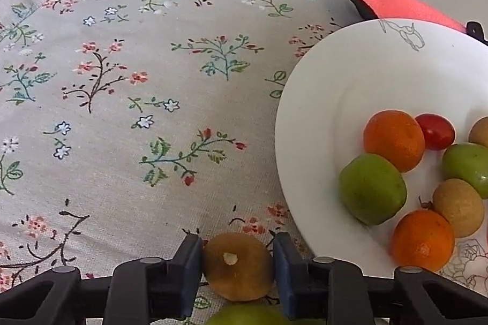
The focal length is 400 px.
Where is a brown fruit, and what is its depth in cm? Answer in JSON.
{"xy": [235, 262], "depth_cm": 15.0}
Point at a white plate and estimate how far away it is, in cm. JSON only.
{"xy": [408, 66], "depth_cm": 24.1}
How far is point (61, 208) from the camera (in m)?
0.179
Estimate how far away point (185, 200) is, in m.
0.191
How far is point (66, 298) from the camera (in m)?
0.081
